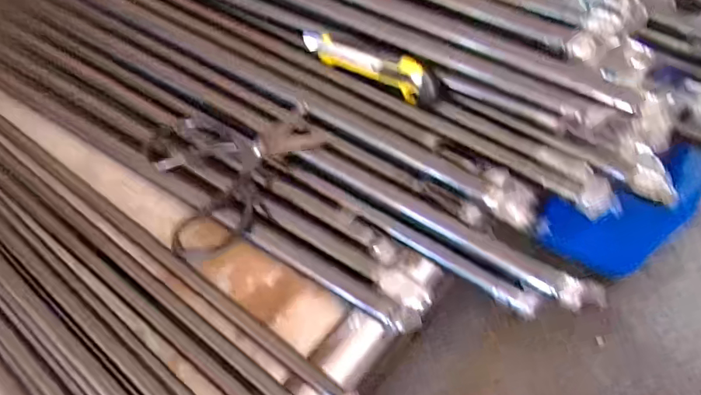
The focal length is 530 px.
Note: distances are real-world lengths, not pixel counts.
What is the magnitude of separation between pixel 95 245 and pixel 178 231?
79mm

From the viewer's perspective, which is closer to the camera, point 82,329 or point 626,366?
point 82,329

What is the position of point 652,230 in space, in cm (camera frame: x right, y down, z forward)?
(69.7, 7.6, 122.3)

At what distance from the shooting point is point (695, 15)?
1.936ft

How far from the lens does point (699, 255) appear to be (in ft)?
4.37

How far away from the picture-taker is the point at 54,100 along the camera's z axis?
0.59m

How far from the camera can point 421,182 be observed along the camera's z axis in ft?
1.69

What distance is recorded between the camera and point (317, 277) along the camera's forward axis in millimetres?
485

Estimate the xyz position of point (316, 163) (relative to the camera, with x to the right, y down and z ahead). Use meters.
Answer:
(-0.034, -0.034, 0.526)

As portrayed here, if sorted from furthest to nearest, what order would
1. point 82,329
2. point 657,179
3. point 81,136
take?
point 81,136
point 657,179
point 82,329

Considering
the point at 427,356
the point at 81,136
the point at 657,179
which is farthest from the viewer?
the point at 427,356

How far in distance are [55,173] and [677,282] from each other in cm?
139.5

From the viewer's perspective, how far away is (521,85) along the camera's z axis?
0.51 m

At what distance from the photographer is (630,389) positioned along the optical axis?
1253mm

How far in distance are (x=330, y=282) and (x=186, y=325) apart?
0.430 feet

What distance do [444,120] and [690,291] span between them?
1123mm

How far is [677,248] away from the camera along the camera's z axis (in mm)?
1333

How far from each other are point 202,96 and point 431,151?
10.11 inches

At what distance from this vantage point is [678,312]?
4.336 feet

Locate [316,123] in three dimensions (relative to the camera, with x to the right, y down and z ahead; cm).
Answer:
(-3.4, -7.4, 53.1)

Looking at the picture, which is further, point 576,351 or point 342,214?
point 576,351

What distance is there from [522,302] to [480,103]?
202 mm
